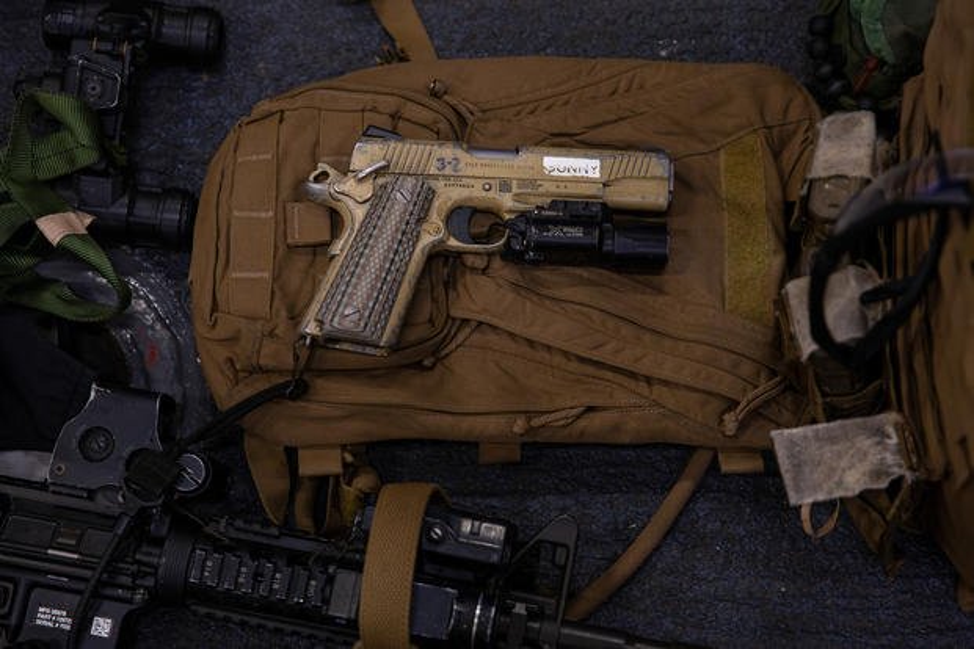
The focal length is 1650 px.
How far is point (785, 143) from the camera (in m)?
1.004
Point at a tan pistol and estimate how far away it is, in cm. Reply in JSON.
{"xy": [439, 215], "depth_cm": 97.3}
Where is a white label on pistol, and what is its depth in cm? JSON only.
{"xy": [573, 166], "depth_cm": 96.9}
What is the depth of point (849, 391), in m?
0.939
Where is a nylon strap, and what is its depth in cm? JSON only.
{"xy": [642, 540], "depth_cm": 103.1}
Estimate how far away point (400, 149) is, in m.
0.973
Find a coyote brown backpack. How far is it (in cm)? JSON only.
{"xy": [496, 306], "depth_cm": 98.1}
